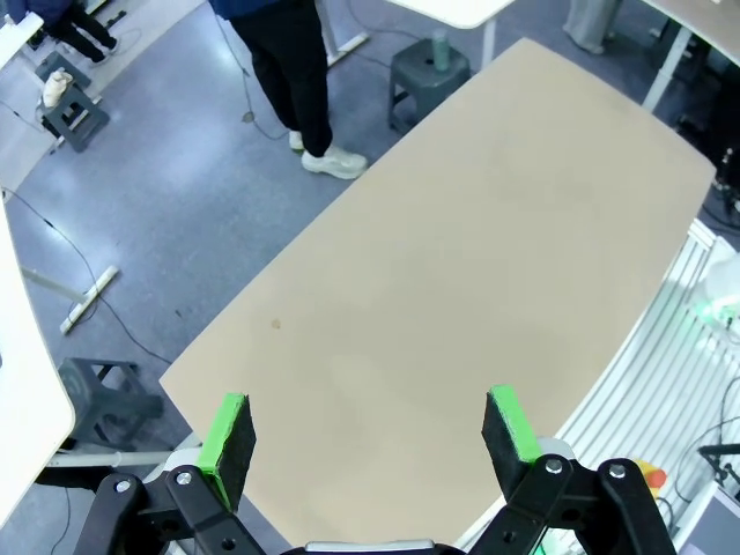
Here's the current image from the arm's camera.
How far are the tan table at <463, 230> and the spot at <160, 310> from each other?
They're about 1.60 meters apart.
How far are the spot at <160, 334> and the spot at <145, 139> from each other?
They're about 1.30 meters apart.
How far are the spot at <41, 280> and the spot at <419, 232> from each other?
They're about 1.82 meters apart.
How far are the spot at <444, 433> and the spot at <402, 104> from each other?
They're about 1.76 meters apart.
Nearer to camera: the spot at <41, 280>, or the tan table at <463, 230>?
The tan table at <463, 230> is in front.
Say whether the spot at <160, 334> sits closer to the lens than the spot at <444, 433> does. Write 1 for yes and 0 for no.
0
Estimate the distance between the camera and the spot at <402, 104>.
Approximately 1.98 meters.
